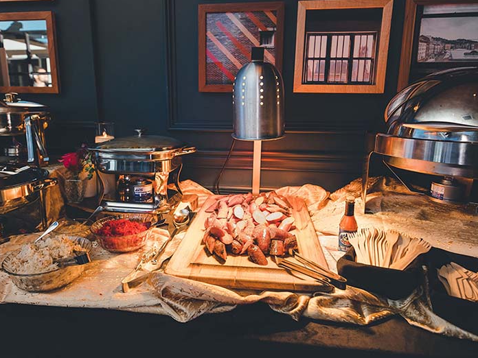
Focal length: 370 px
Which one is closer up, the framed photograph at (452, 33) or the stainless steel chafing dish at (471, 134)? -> the stainless steel chafing dish
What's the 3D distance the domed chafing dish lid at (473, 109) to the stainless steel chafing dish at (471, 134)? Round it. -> 9 centimeters
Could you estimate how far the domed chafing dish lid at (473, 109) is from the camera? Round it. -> 101 centimeters
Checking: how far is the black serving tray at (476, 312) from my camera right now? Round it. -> 85 centimeters
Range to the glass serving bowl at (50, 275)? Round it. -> 98 centimeters
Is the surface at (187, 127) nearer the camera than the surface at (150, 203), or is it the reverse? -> the surface at (150, 203)
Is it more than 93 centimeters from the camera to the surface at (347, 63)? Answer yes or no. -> yes
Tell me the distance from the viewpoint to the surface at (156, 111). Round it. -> 182 centimeters
